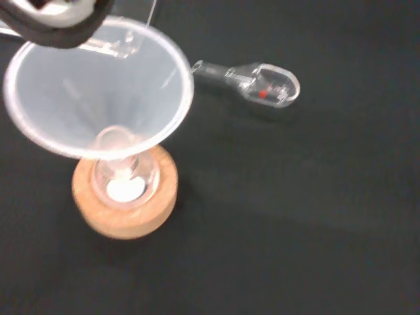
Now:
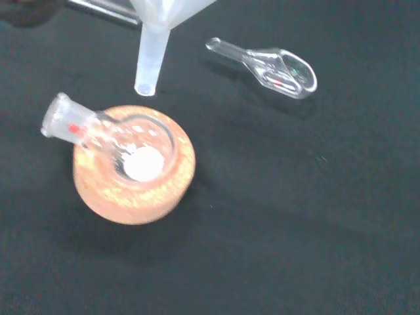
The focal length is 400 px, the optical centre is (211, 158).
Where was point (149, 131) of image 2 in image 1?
[133, 159]
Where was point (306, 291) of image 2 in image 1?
[290, 285]
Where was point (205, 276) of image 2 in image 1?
[195, 278]
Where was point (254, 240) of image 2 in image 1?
[241, 243]
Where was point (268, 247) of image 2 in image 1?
[254, 248]
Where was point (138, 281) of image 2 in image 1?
[137, 286]
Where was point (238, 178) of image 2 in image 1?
[225, 189]
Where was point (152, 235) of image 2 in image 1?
[148, 246]
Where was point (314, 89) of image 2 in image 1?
[296, 97]
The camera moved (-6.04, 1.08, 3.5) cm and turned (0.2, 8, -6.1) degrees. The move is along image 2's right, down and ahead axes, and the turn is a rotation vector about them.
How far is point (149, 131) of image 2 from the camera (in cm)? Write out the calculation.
Match in image 1: (133, 159)
Lens distortion: small
Without the rotation = (133, 159) rotated by (-0.2, -8, 6.1) degrees = (73, 149)
Disparity in x = 73 - 149 = -76 px
Pixels from centre = 73 - 211 = -138 px
Depth = (focal length * move right - pixels from centre * move ahead) / disparity = (400 * (-6.04) - (-138) * 3.5) / (-76) = (-2416 - (-483)) / (-76) = -1933 / (-76) = 25.4 cm
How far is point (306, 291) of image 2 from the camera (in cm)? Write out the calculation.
Match in image 1: (290, 285)
Lens distortion: small
Without the rotation = (290, 285) rotated by (-0.2, -8, 6.1) degrees = (220, 289)
Disparity in x = 220 - 306 = -86 px
Pixels from centre = 220 - 211 = 9 px
Depth = (focal length * move right - pixels from centre * move ahead) / disparity = (400 * (-6.04) - 9 * 3.5) / (-86) = (-2416 - 31.5) / (-86) = -2447.5 / (-86) = 28.5 cm
